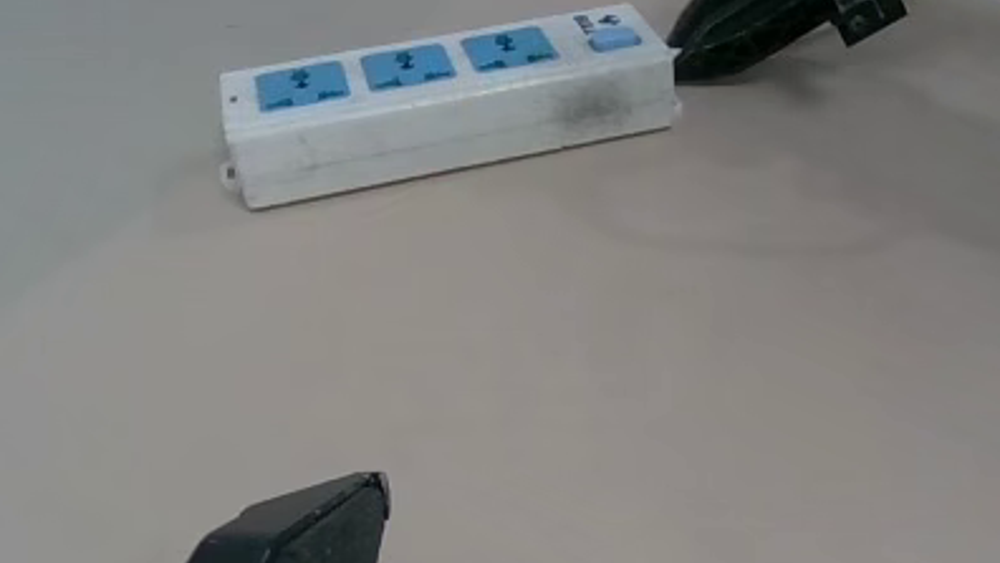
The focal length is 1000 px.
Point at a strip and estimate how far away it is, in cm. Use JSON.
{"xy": [450, 89], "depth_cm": 36.5}
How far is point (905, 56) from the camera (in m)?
0.44
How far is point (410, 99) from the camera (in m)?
0.36
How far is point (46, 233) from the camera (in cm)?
35.5
